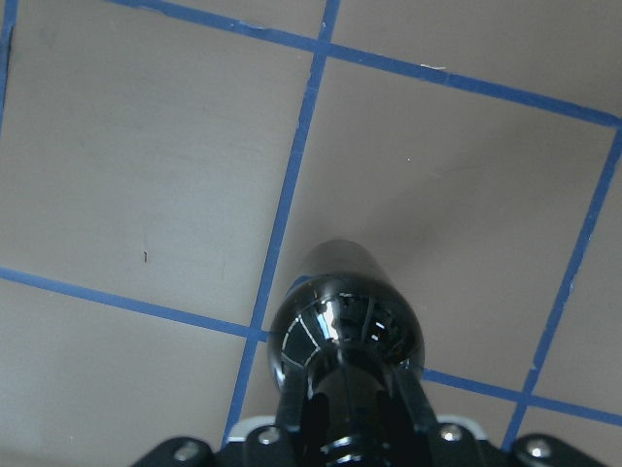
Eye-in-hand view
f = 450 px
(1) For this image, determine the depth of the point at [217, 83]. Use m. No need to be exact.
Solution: 0.35 m
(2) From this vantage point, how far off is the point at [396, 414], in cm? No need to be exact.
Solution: 14 cm
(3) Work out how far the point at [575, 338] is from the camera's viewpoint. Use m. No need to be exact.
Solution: 0.38 m
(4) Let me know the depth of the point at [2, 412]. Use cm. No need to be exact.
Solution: 40 cm
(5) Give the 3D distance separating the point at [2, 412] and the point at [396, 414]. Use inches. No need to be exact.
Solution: 17 in
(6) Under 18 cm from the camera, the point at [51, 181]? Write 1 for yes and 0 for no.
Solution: 0
